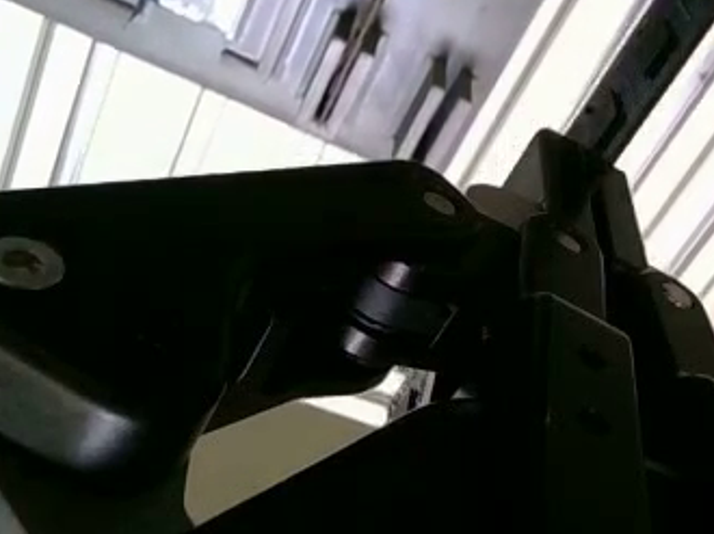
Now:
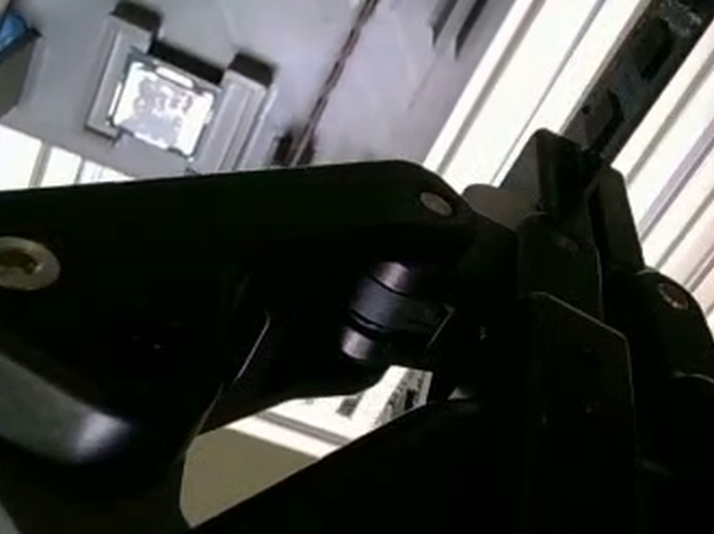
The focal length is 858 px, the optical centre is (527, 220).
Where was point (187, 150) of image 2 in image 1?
[225, 24]
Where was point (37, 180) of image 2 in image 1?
[37, 74]
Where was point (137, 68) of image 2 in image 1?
out of view
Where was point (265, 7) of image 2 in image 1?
out of view
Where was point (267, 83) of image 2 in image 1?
out of view
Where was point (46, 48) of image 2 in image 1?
out of view
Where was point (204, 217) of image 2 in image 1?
on the gripper
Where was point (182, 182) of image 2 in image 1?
on the gripper
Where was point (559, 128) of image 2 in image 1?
hidden
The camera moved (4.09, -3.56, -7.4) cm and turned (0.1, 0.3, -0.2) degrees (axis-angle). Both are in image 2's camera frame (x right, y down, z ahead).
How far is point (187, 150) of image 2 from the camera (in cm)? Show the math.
Same point in image 1: (225, 24)
Lens distortion: small
With the camera's turn undone = (225, 24) rotated by (-0.1, -0.3, 0.2) degrees = (221, 24)
Shift in y = 24 - 150 = -126 px
Pixels from centre = 24 - 220 = -196 px
Depth = (focal length * move down - pixels from centre * move ahead) / shift = (858 * (-3.56) - (-196) * (-7.4)) / (-126) = (-3054.48 - 1450.4) / (-126) = -4504.88 / (-126) = 35.8 cm
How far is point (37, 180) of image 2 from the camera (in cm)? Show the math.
Same point in image 1: (37, 74)
Lens distortion: small
With the camera's turn undone = (37, 74) rotated by (-0.1, -0.3, 0.2) degrees = (32, 73)
Shift in y = 73 - 180 = -107 px
Pixels from centre = 73 - 220 = -147 px
Depth = (focal length * move down - pixels from centre * move ahead) / shift = (858 * (-3.56) - (-147) * (-7.4)) / (-107) = (-3054.48 - 1087.8) / (-107) = -4142.28 / (-107) = 38.7 cm
